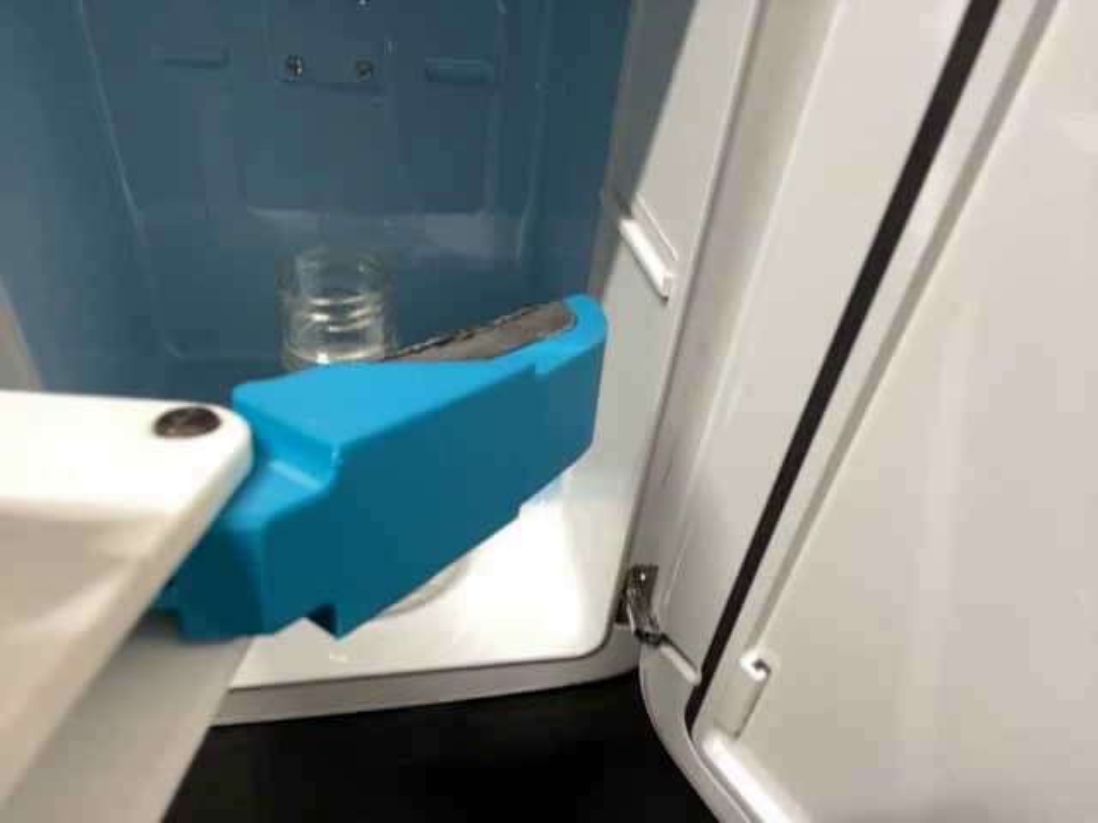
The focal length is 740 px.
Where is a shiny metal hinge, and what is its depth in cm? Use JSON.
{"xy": [635, 607], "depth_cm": 27.4}
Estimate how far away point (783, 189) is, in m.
0.173
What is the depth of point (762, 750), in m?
0.247
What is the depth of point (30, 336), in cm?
26.7
